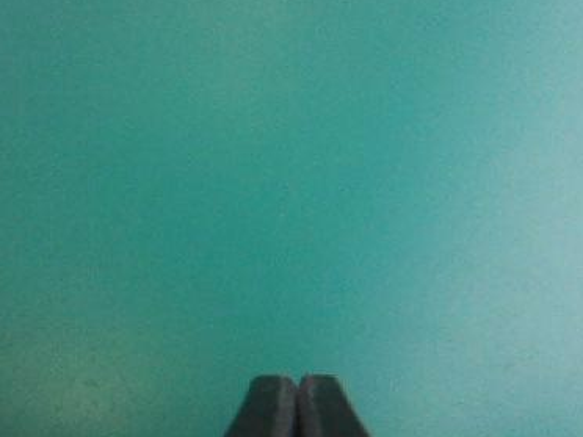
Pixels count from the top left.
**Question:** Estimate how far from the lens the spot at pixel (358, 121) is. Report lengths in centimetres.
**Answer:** 33.5 centimetres

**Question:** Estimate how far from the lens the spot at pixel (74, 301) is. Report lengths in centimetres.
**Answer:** 35.2 centimetres

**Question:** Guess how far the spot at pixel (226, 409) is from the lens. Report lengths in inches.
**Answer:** 12.4 inches

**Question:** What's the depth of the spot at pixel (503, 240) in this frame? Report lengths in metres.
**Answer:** 0.298 metres

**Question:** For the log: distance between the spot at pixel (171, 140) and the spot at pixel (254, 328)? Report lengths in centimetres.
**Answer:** 10.0 centimetres

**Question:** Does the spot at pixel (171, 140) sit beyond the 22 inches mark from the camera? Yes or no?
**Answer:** no

